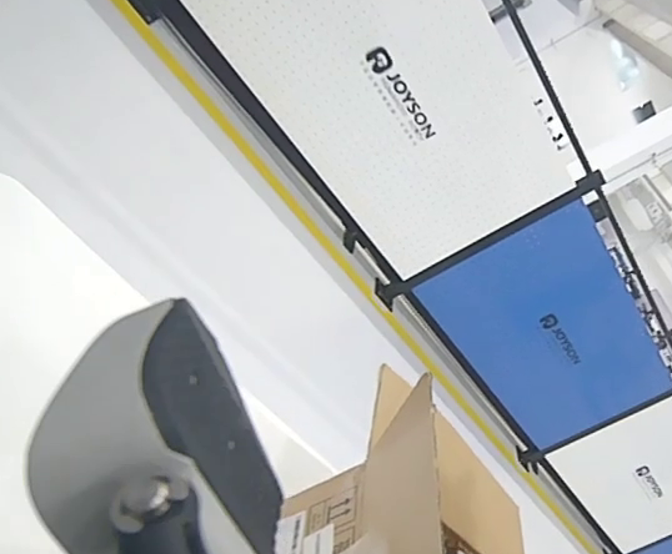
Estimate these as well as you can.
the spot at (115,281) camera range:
0.64 meters
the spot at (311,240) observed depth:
2.70 meters
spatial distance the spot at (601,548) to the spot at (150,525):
4.98 meters
